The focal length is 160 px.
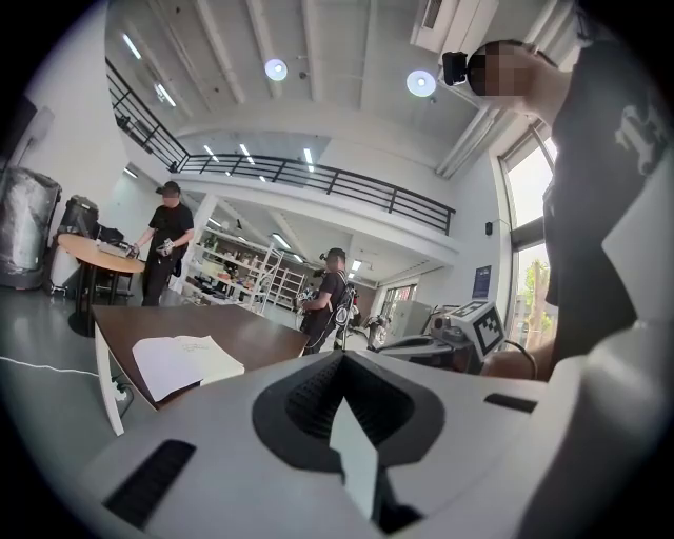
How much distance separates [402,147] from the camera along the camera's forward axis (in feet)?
10.070

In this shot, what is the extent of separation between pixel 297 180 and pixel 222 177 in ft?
5.813

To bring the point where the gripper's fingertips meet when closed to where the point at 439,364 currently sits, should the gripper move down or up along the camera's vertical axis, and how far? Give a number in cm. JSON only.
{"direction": "down", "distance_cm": 8.1}

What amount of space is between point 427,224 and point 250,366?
135.90 inches

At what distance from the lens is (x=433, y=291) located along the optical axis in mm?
2987

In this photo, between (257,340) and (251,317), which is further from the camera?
(251,317)

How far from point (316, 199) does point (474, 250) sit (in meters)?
2.776

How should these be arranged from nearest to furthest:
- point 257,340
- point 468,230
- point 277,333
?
point 257,340 → point 277,333 → point 468,230

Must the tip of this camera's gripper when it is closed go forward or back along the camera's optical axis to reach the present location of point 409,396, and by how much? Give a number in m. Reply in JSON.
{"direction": "back", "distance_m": 0.057}

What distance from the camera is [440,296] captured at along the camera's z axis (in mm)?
2668

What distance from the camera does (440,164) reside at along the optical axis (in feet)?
9.956

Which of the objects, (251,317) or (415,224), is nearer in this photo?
(251,317)

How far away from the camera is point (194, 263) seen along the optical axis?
8.757 feet

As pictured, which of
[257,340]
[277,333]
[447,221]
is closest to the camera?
[257,340]

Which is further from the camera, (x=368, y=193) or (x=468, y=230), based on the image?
(x=368, y=193)

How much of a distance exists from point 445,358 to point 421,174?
420.8 centimetres

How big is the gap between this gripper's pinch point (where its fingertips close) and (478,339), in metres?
0.195

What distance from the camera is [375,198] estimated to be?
297.8 centimetres

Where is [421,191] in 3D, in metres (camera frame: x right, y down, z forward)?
(1.796, -1.769, 3.042)

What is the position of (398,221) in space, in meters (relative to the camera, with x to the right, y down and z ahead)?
(1.010, -0.860, 2.570)

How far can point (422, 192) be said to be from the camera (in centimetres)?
303.5

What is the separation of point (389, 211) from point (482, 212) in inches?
66.04

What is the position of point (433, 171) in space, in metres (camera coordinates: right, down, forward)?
(2.281, -2.459, 3.169)

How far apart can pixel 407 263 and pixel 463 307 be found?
4238 millimetres

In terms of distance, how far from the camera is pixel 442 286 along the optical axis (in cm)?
270.2

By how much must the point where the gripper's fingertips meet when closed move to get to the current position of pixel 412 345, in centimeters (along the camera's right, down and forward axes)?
(11.3, 7.1, 12.9)

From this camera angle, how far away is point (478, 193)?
7.096ft
